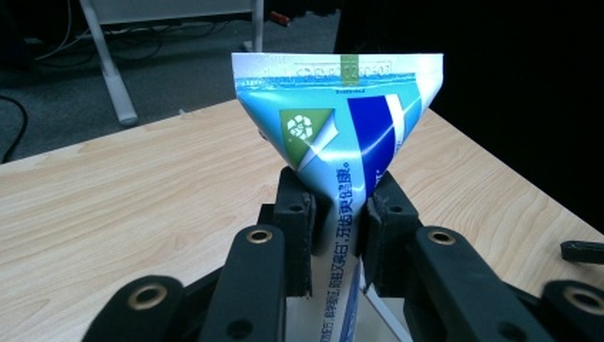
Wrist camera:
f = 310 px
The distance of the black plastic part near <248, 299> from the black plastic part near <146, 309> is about 0.02 meters.
